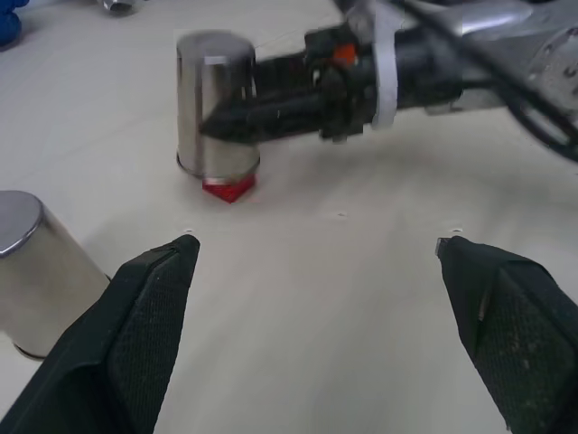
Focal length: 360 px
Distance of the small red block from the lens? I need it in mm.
271

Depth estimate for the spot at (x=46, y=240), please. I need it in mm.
161

